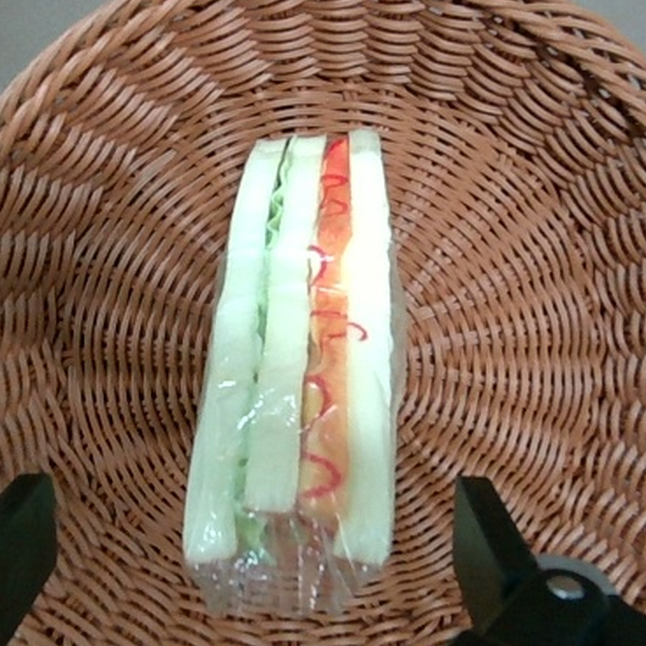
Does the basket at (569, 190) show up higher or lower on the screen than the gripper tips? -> higher
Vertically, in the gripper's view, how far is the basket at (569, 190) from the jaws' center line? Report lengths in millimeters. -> 65 mm up
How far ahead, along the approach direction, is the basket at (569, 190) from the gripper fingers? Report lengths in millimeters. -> 111 mm
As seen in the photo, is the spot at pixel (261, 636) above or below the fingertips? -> below
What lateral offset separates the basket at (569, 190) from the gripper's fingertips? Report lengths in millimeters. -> 113 mm to the right
